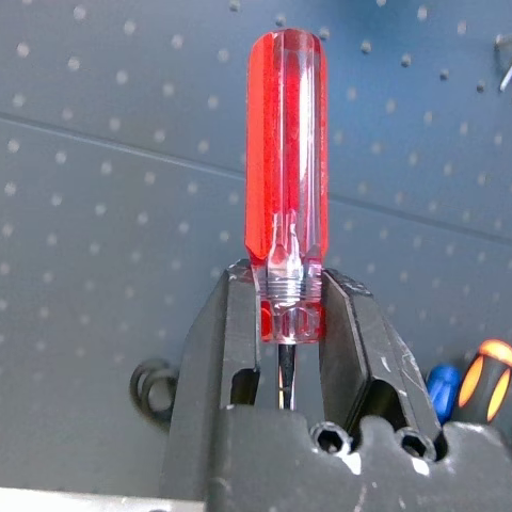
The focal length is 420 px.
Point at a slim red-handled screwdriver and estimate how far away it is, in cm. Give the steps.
Location: (285, 160)
Endpoints: (245, 218), (326, 218)
Size in the image = 326 − 245 = 81 px
True size ≈ 2.2 cm
Depth = focal length × true size ÷ size in the image = 420 × 2.2 ÷ 81 = 11.4 cm
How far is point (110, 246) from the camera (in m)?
0.242
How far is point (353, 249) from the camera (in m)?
0.255
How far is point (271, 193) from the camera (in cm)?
11.4
